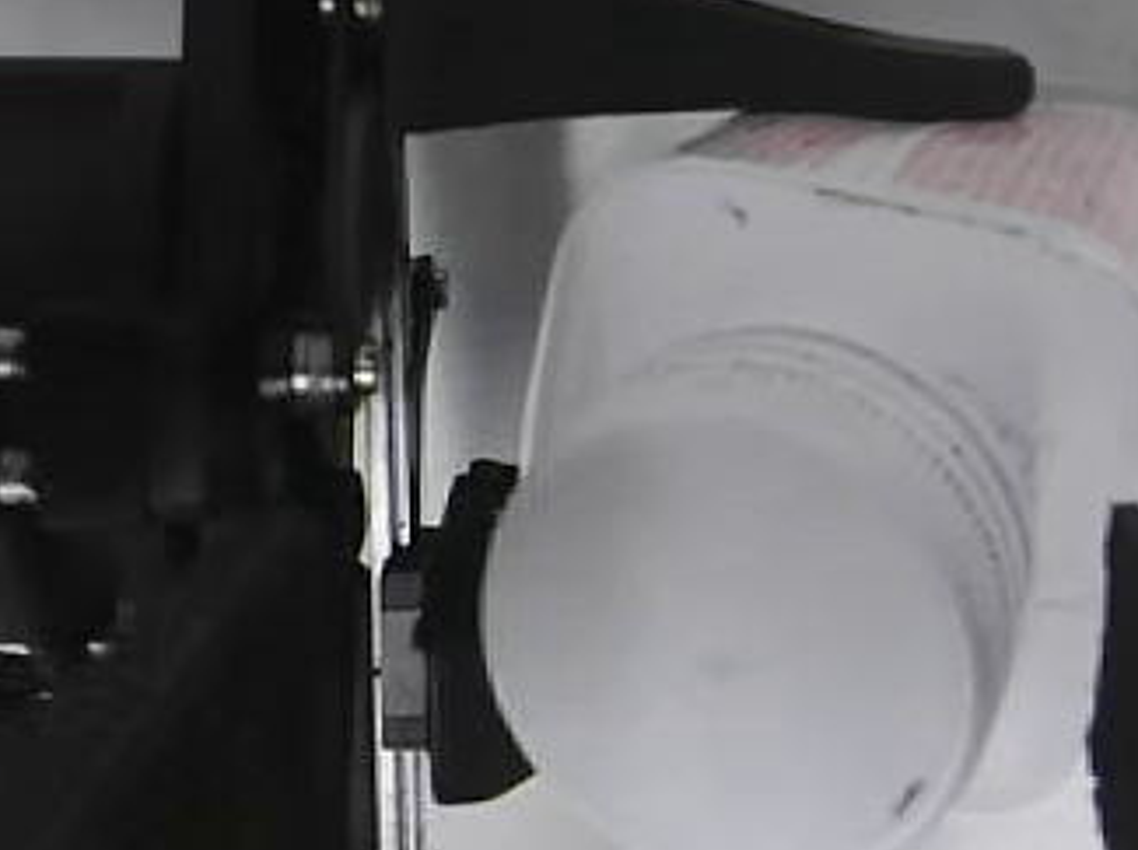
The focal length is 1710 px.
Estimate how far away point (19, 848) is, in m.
0.078
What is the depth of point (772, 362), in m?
0.131
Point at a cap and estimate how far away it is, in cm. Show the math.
Position in the image: (744, 645)
Edge pixels: (488, 655), (971, 637)
Apparent span = √((971 - 488)² + (655 - 637)²) = 483 px
Physical span ≈ 3.6 cm
Depth = focal length · physical span / apparent span = 1710 · 3.6 / 483 = 12.7 cm
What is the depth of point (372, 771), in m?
0.207
